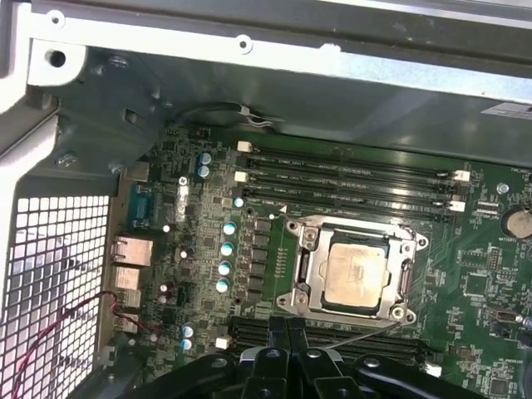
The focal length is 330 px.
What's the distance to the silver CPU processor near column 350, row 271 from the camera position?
approx. 23.0cm

